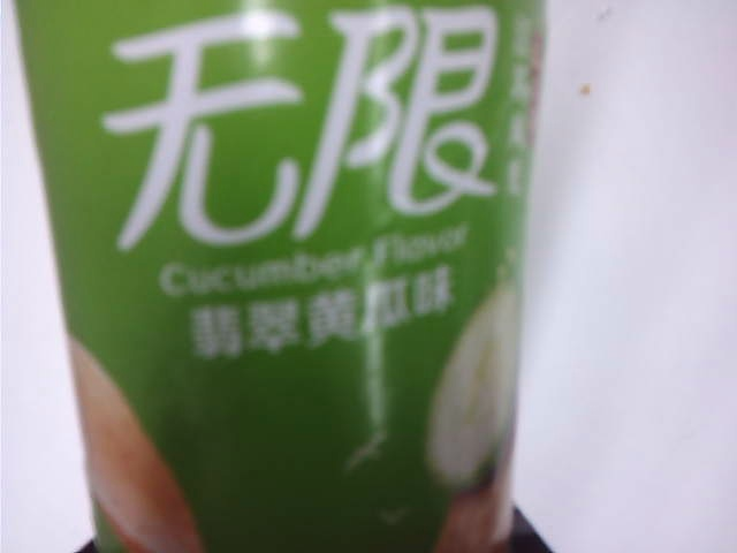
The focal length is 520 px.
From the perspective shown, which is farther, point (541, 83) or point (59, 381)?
point (59, 381)

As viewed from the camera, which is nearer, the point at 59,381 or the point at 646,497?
the point at 646,497

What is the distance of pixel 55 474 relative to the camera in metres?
0.254

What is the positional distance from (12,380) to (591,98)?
0.276 metres

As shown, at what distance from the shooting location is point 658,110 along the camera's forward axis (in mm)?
164

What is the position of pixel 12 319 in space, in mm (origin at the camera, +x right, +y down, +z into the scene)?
(-168, 19, 241)

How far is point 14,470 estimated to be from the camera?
26.0 cm

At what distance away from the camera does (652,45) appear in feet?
0.526

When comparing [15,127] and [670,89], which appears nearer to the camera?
[670,89]

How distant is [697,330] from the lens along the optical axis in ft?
0.572

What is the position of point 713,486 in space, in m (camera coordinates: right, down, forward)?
(0.118, 0.073, 0.184)

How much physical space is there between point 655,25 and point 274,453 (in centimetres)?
16.8

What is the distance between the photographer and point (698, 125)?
0.162m

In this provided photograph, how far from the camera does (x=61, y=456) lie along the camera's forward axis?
0.251m

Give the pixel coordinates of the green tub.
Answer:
(289, 277)

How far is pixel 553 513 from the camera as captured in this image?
20.0 centimetres

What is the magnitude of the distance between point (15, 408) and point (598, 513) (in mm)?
263
